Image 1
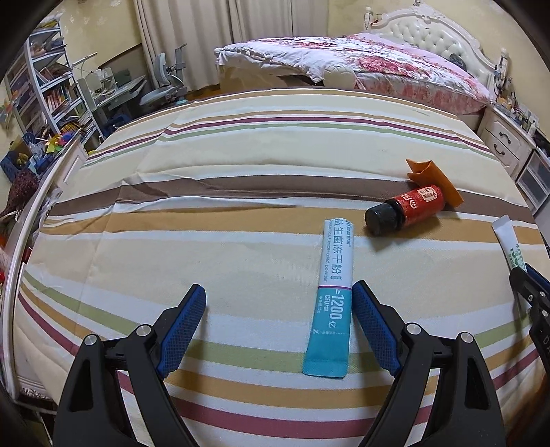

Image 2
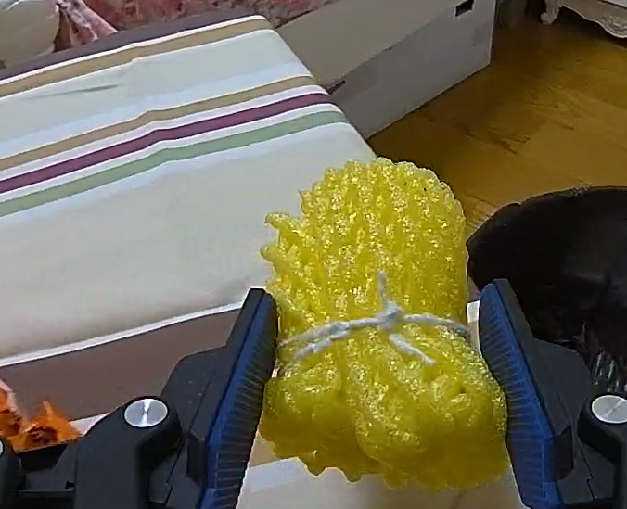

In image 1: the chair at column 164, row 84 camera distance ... 58.7 inches
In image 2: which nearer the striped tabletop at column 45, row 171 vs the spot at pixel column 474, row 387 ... the spot at pixel column 474, row 387
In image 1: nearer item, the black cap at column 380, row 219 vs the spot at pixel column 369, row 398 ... the spot at pixel column 369, row 398
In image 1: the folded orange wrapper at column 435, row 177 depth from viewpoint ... 5.1 inches
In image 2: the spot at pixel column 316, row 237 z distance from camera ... 4.7 inches
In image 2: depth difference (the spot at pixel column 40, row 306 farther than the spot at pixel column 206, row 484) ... 5.6 inches
